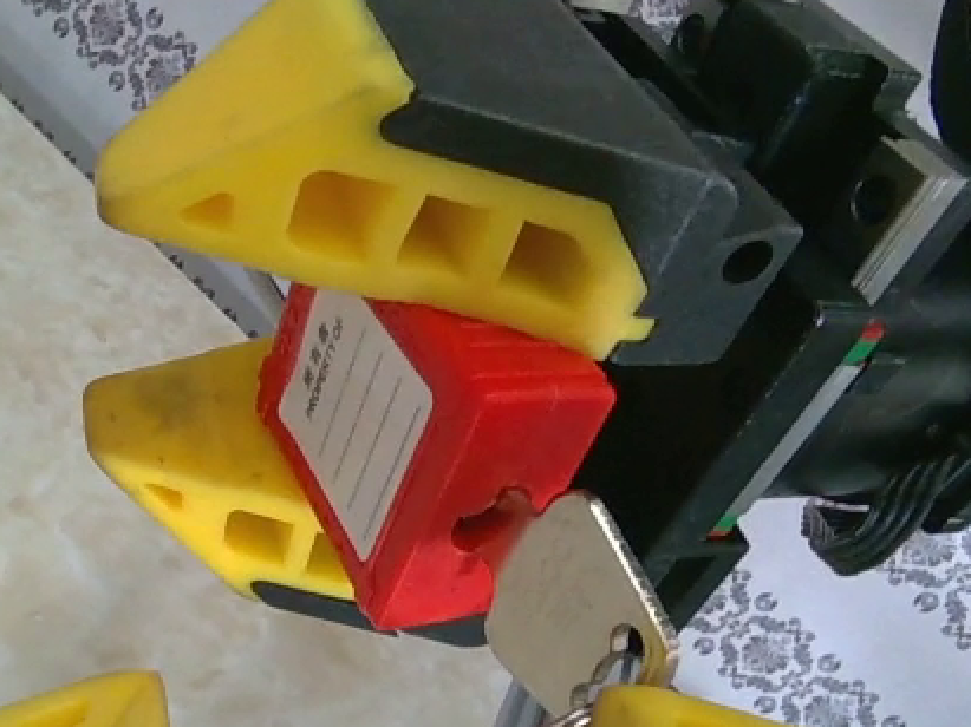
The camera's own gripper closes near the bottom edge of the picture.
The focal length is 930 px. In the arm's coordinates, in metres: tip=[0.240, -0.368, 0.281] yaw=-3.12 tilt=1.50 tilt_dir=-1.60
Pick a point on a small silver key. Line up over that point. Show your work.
Small silver key: pixel (580, 600)
Spot straight below the gripper: below the picture
Offset right in the picture ≈ 0.011 m
Offset up in the picture ≈ 0.010 m
Picture right, in the arm's axes = (cos(yaw), sin(yaw)) = (cos(-3.12), sin(-3.12)) = (-1.000, -0.022)
Picture up, in the arm's axes = (-sin(yaw), cos(yaw)) = (0.022, -1.000)
Move = offset right · picture right + offset up · picture up = 0.011 · (-1.000, -0.022) + 0.010 · (0.022, -1.000) = (-0.011, -0.010) m
Target = tip + move = (0.240, -0.368) + (-0.011, -0.010) = (0.229, -0.378) m
Length of the move = √((-0.011)² + (-0.010)²) = 0.015 m
Already lined up (within 0.02 m)? 0.015 < 0.02, so yes
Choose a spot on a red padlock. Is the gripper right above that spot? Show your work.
Red padlock: pixel (419, 435)
Spot straight below the gripper: below the picture
Offset right in the picture ≈ -0.009 m
Offset up in the picture ≈ 0.023 m
Picture right, in the arm's axes = (cos(yaw), sin(yaw)) = (cos(-3.12), sin(-3.12)) = (-1.000, -0.022)
Picture up, in the arm's axes = (-sin(yaw), cos(yaw)) = (0.022, -1.000)
Move = offset right · picture right + offset up · picture up = -0.009 · (-1.000, -0.022) + 0.023 · (0.022, -1.000) = (0.010, -0.023) m
Target = tip + move = (0.240, -0.368) + (0.010, -0.023) = (0.250, -0.391) m
Length of the move = √(0.010² + (-0.023)²) = 0.025 m
Lined up (within 0.02 m)? 0.025 ≥ 0.02, so no
